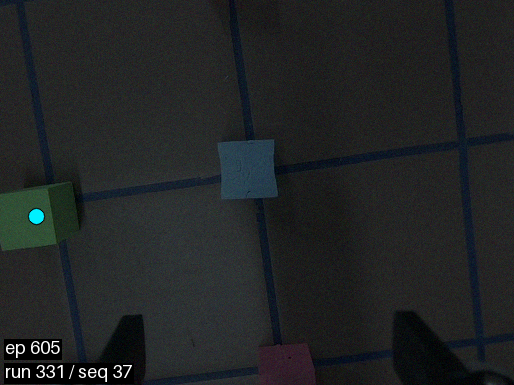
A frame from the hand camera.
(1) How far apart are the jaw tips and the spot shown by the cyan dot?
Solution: approximately 357 mm
